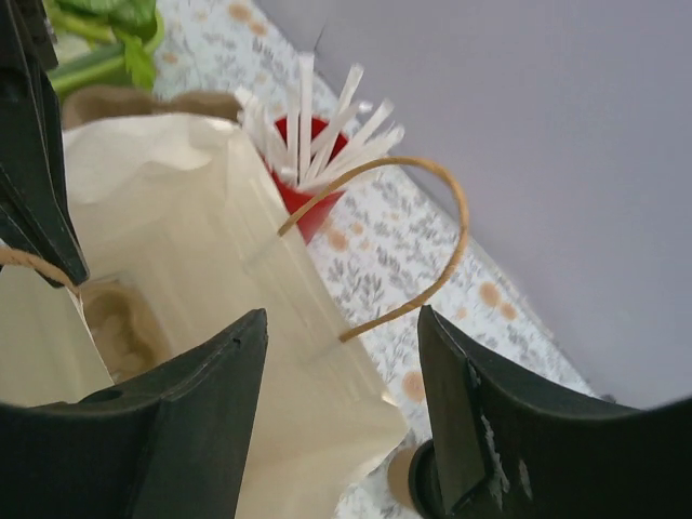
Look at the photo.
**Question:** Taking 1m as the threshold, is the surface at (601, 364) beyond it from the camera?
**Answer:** no

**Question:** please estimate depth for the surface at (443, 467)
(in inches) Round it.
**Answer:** about 4in

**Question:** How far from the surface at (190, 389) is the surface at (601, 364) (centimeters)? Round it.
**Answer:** about 74cm

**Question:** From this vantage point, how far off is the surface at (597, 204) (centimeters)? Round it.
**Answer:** about 54cm

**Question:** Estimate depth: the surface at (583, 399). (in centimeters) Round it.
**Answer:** about 7cm

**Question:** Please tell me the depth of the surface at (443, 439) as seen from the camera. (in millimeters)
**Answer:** about 111mm

